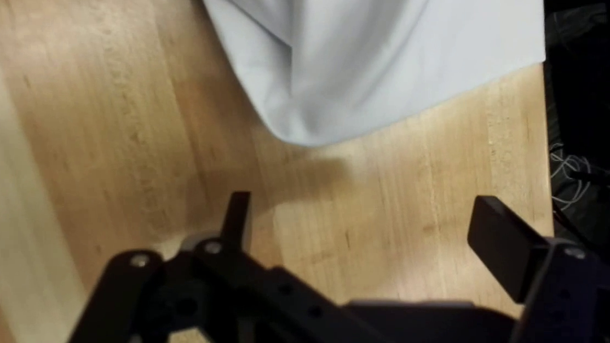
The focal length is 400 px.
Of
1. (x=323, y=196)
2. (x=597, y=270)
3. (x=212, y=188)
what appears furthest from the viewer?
(x=323, y=196)

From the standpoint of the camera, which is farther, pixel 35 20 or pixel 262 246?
pixel 262 246

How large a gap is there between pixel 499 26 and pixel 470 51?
2.9 cm

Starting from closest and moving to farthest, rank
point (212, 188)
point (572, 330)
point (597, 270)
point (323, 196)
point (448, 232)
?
point (572, 330)
point (597, 270)
point (212, 188)
point (323, 196)
point (448, 232)

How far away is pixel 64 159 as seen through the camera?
0.147 meters

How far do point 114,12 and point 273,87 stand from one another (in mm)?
65

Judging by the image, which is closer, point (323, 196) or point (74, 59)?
point (74, 59)

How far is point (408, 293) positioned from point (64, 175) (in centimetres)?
17.8

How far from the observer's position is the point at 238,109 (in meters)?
0.171

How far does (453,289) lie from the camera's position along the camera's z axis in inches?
9.35

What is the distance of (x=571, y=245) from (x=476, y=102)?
0.121m

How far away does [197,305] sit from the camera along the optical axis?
0.112 metres

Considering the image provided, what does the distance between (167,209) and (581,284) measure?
5.52 inches

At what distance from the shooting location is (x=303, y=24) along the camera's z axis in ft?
0.490

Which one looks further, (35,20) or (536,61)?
(536,61)

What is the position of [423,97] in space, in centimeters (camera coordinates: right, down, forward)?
(5.3, -3.3, 18.1)

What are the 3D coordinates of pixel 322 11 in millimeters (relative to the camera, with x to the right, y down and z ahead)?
(7, -60, 149)

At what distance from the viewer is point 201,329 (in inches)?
4.44

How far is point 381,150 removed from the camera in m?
0.205

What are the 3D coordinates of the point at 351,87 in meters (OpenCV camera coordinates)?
(0.017, -0.031, 0.149)

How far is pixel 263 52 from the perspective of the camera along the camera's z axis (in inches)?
6.27

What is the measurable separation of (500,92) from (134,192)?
201mm

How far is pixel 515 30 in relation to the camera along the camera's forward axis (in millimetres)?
223
